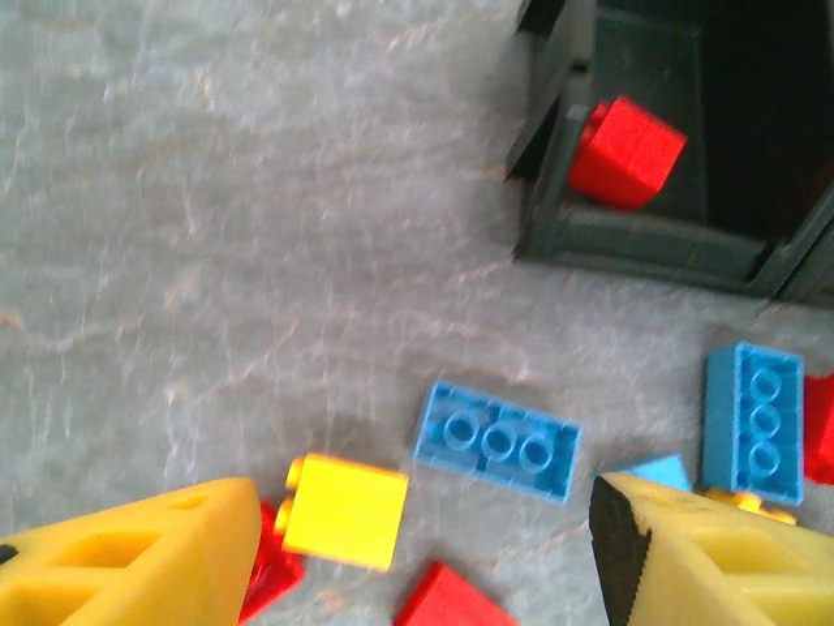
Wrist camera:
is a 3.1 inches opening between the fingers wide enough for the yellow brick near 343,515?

yes

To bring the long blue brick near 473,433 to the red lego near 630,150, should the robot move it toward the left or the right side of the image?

right

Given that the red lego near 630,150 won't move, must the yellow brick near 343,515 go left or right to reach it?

right

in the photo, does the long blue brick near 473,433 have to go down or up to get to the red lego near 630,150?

up

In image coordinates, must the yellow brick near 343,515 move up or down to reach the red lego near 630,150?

up

